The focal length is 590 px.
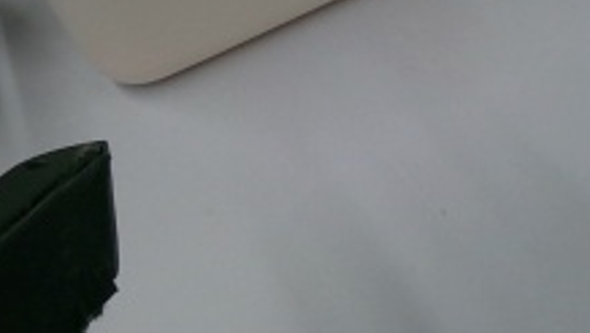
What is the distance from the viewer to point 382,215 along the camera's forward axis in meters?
0.26

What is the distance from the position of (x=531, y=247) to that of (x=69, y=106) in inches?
9.80

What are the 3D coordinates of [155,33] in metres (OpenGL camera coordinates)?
(-0.070, 0.068, -0.300)

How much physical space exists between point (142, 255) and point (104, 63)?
10.6 cm

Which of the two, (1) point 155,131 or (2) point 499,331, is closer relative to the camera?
(2) point 499,331

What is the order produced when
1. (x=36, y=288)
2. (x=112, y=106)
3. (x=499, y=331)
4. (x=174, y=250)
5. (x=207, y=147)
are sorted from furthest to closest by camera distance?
(x=112, y=106) > (x=207, y=147) > (x=174, y=250) > (x=499, y=331) > (x=36, y=288)

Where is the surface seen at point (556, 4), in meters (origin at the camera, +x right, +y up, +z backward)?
(0.148, 0.092, -0.316)

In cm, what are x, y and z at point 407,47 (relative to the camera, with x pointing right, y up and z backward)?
(6.2, 6.6, -31.6)

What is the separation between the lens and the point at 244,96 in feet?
1.03

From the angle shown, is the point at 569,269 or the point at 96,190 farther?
the point at 569,269

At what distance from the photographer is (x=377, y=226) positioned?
0.829ft

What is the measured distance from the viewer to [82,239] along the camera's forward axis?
8.0 centimetres

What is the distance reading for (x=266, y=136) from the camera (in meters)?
0.29

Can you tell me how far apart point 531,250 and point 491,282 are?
0.02 meters

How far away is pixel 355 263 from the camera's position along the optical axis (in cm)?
24.4

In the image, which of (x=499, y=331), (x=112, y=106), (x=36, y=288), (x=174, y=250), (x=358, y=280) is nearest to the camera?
(x=36, y=288)

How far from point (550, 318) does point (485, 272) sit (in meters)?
0.03

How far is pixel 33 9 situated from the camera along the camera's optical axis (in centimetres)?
39.5

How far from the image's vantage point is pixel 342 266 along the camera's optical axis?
0.24 metres

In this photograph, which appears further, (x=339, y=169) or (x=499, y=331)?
(x=339, y=169)

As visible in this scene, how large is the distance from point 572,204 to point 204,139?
0.17 metres

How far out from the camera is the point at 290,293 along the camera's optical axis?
0.24 meters

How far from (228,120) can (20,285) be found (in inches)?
9.43
